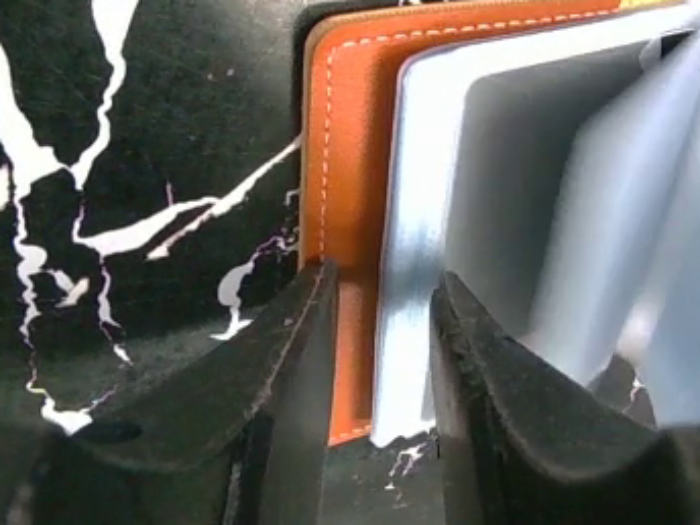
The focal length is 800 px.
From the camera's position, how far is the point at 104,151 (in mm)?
119

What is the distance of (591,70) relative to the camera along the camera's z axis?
0.15 meters

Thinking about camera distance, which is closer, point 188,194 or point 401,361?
point 188,194

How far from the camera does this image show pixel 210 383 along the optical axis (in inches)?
3.67

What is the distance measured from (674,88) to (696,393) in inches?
2.56

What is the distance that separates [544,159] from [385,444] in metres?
0.08

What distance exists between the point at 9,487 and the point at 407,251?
118 millimetres

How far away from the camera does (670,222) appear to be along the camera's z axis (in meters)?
0.18

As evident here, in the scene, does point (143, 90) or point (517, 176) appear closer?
point (143, 90)

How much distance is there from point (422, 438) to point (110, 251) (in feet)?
0.35

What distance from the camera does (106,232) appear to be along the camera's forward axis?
12.8 cm

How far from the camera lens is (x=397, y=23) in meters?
0.12

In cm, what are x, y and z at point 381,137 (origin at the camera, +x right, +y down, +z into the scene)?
(0.5, -2.1, 13.4)

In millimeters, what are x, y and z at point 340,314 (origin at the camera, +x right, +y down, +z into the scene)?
(-2, 10, 159)

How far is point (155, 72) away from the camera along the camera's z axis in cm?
11.4

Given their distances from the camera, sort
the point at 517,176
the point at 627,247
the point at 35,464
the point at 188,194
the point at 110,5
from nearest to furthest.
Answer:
the point at 35,464
the point at 110,5
the point at 188,194
the point at 517,176
the point at 627,247

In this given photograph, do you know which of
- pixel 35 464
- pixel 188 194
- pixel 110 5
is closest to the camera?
pixel 35 464

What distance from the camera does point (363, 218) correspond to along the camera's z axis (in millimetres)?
144

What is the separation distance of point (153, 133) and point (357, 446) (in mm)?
104

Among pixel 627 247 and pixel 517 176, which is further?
pixel 627 247

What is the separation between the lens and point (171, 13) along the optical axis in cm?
10.9

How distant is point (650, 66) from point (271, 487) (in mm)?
118

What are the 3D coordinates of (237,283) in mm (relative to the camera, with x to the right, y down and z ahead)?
(-20, 4, 147)
